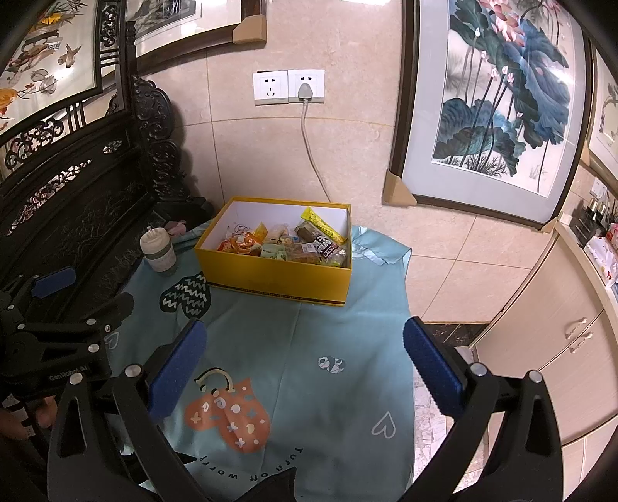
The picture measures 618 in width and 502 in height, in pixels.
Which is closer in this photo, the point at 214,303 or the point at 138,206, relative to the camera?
the point at 214,303

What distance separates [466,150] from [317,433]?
691mm

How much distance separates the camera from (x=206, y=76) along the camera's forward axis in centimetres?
44.9

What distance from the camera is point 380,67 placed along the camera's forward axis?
1.311 ft

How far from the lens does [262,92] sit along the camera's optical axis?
1.546 feet

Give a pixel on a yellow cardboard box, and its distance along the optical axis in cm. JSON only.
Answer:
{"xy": [278, 275], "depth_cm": 46.6}

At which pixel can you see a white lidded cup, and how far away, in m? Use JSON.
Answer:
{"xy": [158, 253], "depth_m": 0.497}

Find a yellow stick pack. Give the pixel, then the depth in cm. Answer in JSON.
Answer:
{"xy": [322, 223], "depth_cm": 61.5}

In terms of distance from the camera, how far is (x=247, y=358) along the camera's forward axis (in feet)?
1.35

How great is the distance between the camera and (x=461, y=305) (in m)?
0.89

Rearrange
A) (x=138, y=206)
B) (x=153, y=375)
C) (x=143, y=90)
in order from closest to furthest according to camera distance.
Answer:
(x=153, y=375) → (x=143, y=90) → (x=138, y=206)

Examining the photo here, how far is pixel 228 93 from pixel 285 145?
21.1 cm

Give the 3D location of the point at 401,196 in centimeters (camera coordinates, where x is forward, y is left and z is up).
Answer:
(55.7, -24.1, 14.1)

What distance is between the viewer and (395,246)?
2.061ft

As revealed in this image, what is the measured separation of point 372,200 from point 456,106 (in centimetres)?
35.5

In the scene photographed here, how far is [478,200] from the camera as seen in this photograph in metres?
0.54

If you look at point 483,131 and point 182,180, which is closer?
point 483,131

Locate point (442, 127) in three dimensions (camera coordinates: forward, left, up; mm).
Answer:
(435, -320, 295)

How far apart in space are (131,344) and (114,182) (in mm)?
408

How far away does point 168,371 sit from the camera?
0.07 meters

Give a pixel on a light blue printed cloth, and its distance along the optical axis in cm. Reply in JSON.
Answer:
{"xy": [309, 347], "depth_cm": 43.3}
